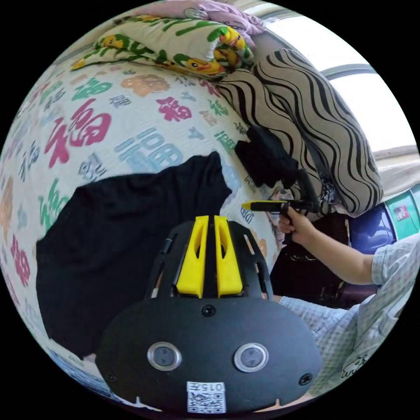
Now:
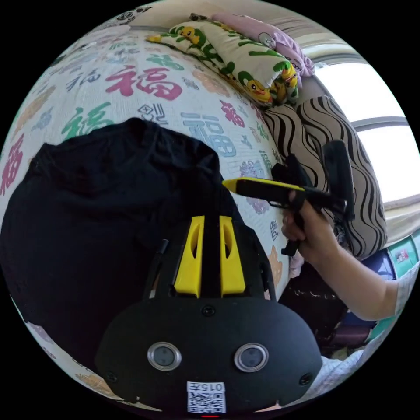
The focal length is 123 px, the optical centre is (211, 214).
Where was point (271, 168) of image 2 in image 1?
[235, 147]
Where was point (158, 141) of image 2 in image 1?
[103, 198]
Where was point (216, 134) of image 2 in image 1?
[155, 148]
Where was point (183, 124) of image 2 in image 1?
[120, 161]
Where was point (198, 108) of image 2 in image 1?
[130, 129]
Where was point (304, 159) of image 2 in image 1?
[273, 123]
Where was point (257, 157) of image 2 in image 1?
[213, 144]
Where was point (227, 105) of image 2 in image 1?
[166, 101]
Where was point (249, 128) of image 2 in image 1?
[199, 113]
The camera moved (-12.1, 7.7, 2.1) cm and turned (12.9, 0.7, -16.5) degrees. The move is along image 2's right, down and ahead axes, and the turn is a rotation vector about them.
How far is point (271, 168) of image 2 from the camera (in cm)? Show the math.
Match in image 1: (235, 147)
Lens distortion: too large to triangulate
Depth ≈ 49.4 cm
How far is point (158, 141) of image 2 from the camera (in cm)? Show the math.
Match in image 1: (103, 198)
Lens distortion: too large to triangulate
Depth ≈ 18.6 cm
